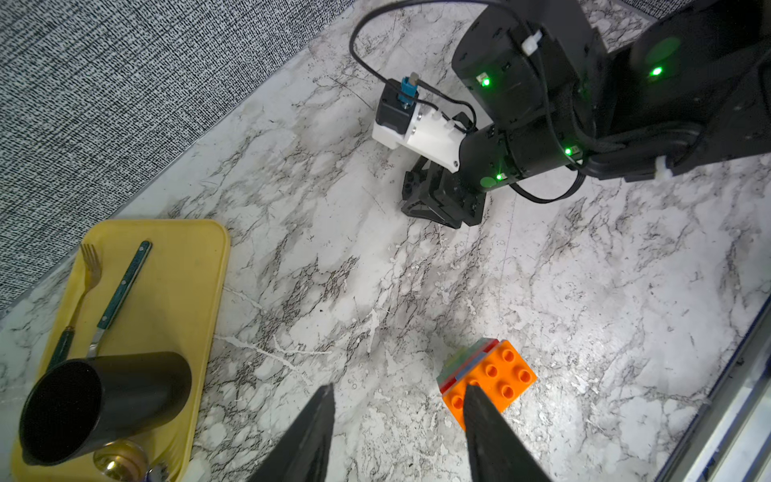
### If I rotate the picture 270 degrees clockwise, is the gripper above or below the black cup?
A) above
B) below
A)

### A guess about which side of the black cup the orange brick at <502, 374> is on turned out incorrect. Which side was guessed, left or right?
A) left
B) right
A)

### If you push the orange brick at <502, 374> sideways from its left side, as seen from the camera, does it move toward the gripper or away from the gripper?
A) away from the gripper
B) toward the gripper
A)

